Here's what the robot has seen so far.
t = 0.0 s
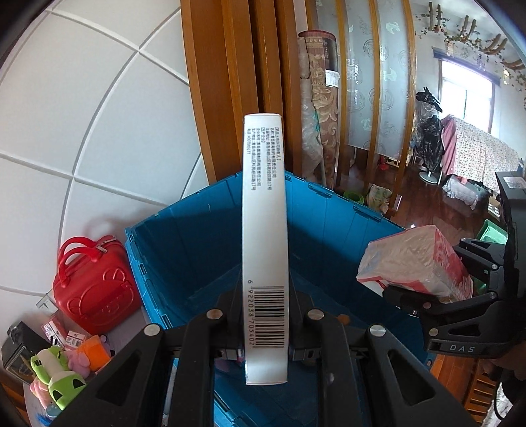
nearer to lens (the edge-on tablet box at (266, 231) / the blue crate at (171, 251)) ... the edge-on tablet box
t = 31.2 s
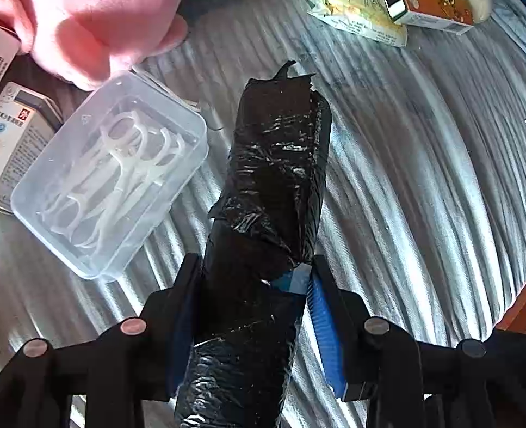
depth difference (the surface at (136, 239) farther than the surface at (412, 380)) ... 0.087m
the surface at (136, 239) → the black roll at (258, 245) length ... 0.068m
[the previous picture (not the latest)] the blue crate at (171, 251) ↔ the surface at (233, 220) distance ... 0.189m
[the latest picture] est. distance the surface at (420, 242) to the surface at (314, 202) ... 0.092m
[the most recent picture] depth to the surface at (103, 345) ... 0.070m
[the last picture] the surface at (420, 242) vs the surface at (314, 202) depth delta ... 0.055m
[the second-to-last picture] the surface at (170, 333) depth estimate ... 0.067m
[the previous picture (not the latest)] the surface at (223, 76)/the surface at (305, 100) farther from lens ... the surface at (305, 100)
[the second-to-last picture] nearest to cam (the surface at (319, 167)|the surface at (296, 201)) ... the surface at (296, 201)
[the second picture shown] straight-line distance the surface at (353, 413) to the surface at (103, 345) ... 0.138m
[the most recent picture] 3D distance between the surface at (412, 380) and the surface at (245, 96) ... 0.121m
